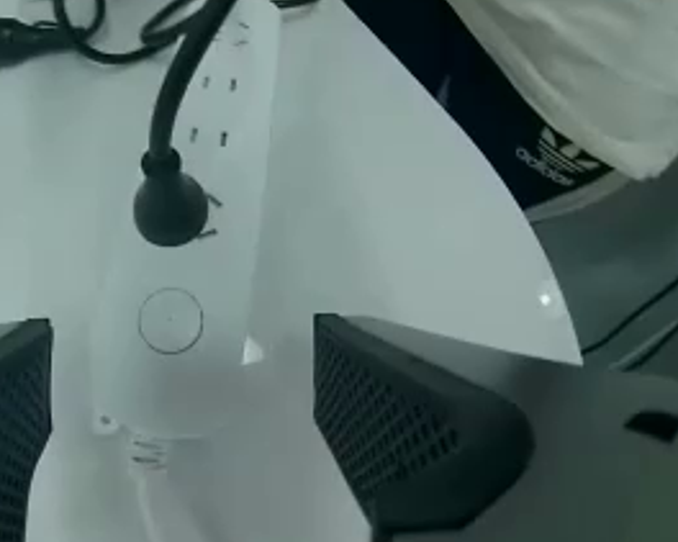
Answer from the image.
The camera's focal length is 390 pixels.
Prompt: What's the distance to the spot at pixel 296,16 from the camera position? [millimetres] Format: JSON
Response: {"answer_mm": 205}

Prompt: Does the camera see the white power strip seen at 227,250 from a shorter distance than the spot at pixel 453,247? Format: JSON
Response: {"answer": true}

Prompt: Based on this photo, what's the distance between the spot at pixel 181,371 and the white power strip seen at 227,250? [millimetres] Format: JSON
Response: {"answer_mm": 51}

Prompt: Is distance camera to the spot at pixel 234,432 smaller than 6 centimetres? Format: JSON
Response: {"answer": false}

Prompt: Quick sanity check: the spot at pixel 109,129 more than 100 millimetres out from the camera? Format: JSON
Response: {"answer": true}

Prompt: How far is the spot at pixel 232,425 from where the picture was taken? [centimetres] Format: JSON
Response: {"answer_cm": 15.1}

